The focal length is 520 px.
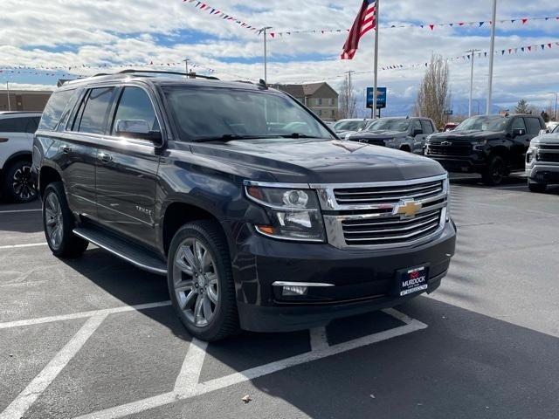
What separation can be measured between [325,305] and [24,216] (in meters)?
7.63

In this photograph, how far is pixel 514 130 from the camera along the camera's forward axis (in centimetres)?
1471

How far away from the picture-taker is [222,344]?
12.5 feet

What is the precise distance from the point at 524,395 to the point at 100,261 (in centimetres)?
468

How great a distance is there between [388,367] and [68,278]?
139 inches

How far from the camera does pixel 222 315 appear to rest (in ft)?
11.6

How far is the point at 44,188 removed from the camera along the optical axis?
21.7 feet

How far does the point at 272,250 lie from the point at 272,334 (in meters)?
1.13

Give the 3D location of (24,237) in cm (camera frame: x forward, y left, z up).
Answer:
(745, 363, -40)

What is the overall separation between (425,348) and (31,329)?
302cm

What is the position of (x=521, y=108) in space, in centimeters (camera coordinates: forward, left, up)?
(7081, -3263, 1363)

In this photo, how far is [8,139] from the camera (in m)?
10.4

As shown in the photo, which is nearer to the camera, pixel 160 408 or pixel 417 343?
pixel 160 408

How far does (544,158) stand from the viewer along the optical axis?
38.8 ft

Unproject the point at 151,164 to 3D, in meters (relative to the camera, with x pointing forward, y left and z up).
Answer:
(4.24, 1.03, 0.36)

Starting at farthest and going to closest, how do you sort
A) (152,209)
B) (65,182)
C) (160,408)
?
(65,182) > (152,209) > (160,408)

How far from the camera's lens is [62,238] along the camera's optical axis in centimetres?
603

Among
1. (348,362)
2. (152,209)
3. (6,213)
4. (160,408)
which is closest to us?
(160,408)

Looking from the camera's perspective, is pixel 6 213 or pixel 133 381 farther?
pixel 6 213

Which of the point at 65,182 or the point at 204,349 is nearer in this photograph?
the point at 204,349

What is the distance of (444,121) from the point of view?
54.8 metres

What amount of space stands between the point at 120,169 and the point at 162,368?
197 cm

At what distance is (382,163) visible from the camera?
3590mm
